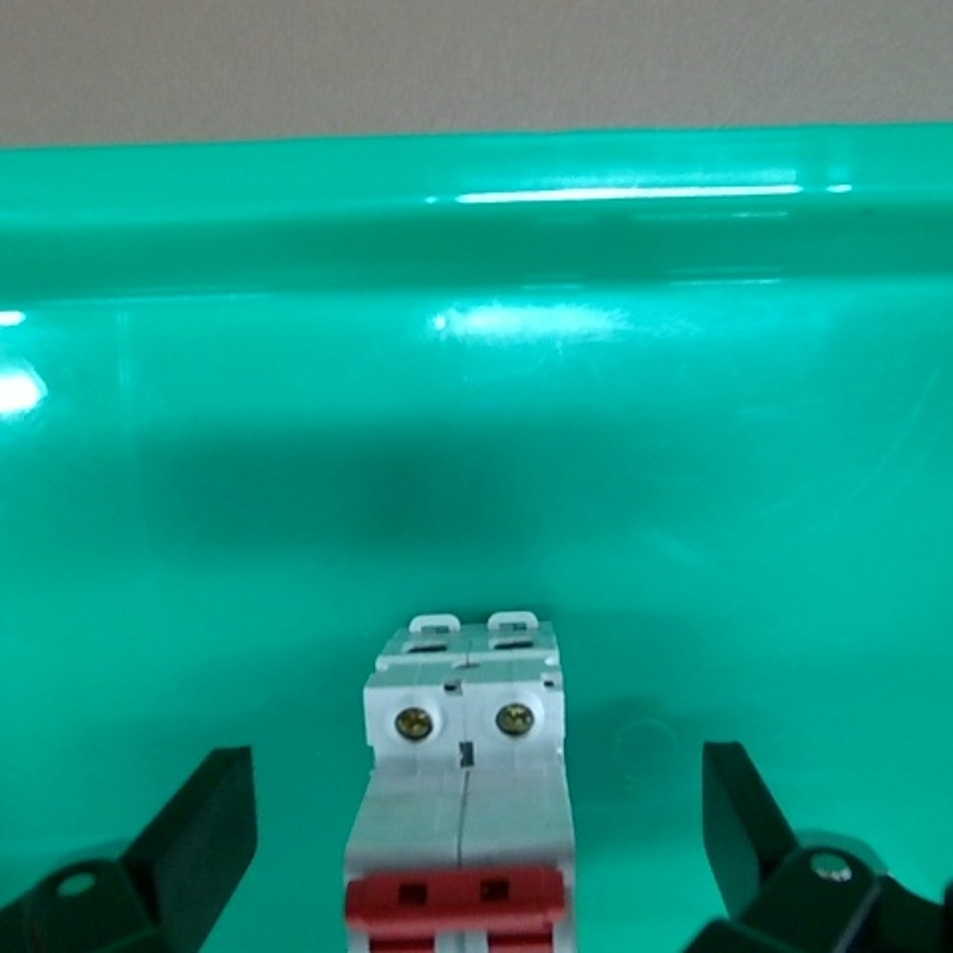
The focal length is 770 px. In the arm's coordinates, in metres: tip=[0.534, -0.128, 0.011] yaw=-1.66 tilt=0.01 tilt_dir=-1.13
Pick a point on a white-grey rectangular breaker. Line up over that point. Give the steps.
White-grey rectangular breaker: pixel (461, 797)
Spot straight below the gripper: (478, 759)
Gap right in the picture: about -0.001 m
Gap up in the picture: about 0.008 m, after correcting for the viewing angle (in raw pixels, the point is below the landing spot)
Picture right, in the arm's axes = (cos(yaw), sin(yaw)) = (cos(-1.66), sin(-1.66)) = (-0.089, -0.996)
Picture up, in the arm's axes = (-sin(yaw), cos(yaw)) = (0.996, -0.089)
Move = gap right * picture right + gap up * picture up = -0.001 * (-0.089, -0.996) + 0.008 * (0.996, -0.089) = (0.008, 0.000) m
Goal = tip + move = (0.534, -0.128) + (0.008, 0.000) = (0.542, -0.128) m
Distance to move = sqrt(0.008^2 + 0.000^2) = 0.008 m
Already lined up (within 0.02 m)? 0.008 < 0.02, so yes
